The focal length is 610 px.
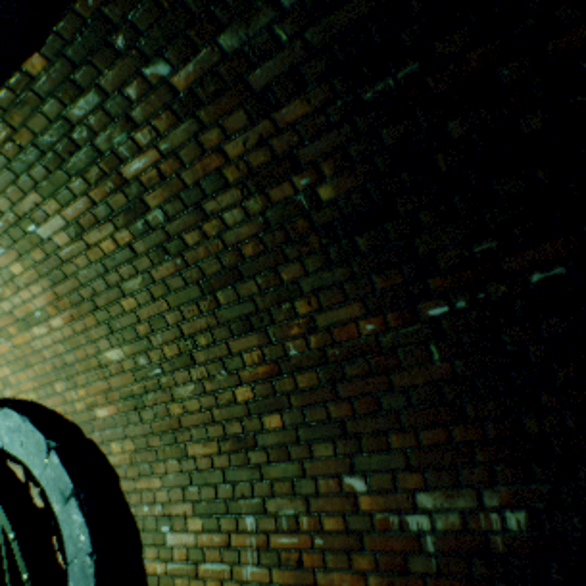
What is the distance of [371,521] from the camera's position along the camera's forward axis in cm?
293

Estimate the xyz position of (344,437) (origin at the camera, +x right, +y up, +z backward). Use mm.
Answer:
(252, -731, -3085)

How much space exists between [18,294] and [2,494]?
5.01 ft

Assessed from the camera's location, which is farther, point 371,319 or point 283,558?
point 283,558

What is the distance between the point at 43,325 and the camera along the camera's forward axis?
4405 millimetres

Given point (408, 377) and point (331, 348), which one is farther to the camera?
point (331, 348)

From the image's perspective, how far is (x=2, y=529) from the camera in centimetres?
436

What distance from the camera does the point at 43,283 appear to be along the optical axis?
4.12 m

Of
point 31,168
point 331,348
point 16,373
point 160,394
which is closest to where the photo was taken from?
point 331,348

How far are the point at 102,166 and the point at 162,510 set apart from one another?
224cm

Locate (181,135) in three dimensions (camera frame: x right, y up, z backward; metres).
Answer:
(-0.54, 0.74, -2.95)

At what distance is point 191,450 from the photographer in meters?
3.81

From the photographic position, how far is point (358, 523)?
298cm

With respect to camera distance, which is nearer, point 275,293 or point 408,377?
point 408,377

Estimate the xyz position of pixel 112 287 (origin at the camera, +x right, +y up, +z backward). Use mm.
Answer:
(-1156, 34, -3827)

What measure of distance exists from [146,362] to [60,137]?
1497mm

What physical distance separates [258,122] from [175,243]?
917 mm

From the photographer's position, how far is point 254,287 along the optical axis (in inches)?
128

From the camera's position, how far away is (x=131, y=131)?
3.03m

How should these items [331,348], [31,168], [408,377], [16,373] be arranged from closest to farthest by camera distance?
[408,377] → [331,348] → [31,168] → [16,373]

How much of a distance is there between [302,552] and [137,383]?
1.62 meters

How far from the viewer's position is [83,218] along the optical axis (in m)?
3.56

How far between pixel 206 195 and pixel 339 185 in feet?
2.36
